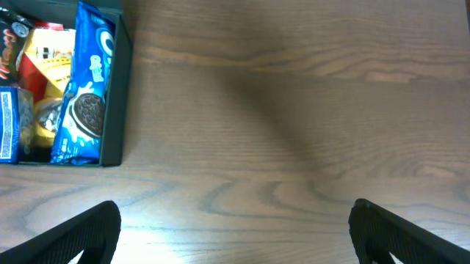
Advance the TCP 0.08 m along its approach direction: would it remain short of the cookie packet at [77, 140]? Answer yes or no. yes
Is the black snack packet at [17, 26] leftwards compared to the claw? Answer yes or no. yes
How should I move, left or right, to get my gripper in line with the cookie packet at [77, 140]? The cookie packet at [77, 140] is positioned to the gripper's left.
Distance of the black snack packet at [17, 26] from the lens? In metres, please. In camera coordinates, the black snack packet at [17, 26] has a depth of 0.278 m.
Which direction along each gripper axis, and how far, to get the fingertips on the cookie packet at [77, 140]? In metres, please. Measured from the fingertips in the gripper's own frame, the cookie packet at [77, 140] lies 0.165 m left, 0.042 m down and 0.149 m forward.
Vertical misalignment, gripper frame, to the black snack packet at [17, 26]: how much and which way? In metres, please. For the arm to point straight at the black snack packet at [17, 26], its up/down shift in the gripper's own frame is 0.068 m up.
